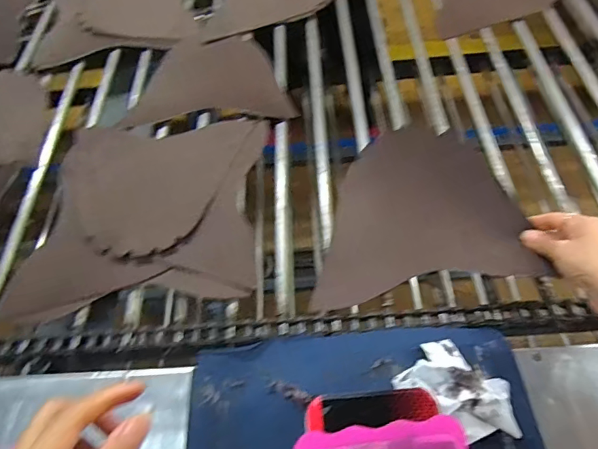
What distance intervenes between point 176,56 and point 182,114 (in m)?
0.14

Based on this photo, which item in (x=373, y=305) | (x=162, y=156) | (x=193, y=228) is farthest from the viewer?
(x=162, y=156)

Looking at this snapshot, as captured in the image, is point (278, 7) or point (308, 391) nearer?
point (308, 391)

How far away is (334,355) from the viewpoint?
1.465 feet

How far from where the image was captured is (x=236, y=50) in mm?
754

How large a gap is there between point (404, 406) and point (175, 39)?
28.06 inches

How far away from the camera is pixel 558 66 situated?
0.69 m

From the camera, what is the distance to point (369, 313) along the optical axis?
0.49 meters

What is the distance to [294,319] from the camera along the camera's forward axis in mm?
494

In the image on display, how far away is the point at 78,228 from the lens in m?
0.55

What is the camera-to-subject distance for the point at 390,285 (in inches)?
19.93

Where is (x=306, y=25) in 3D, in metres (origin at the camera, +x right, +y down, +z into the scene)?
(0.013, -0.350, 0.796)

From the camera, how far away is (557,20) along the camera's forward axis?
74.5 cm

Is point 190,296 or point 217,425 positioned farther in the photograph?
point 190,296

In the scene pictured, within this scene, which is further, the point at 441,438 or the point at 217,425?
the point at 217,425

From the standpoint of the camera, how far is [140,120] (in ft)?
2.24

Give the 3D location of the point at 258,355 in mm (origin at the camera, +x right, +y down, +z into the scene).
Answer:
(-40, 129, 444)

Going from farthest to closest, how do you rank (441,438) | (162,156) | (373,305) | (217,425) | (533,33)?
(533,33) → (162,156) → (373,305) → (217,425) → (441,438)

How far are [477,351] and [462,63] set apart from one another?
0.47 meters

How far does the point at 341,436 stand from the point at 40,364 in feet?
1.23

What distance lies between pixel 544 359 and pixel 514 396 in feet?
0.18

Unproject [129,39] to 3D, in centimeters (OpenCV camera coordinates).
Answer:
(-30.3, -33.0, 80.8)

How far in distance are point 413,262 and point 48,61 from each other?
71.5cm
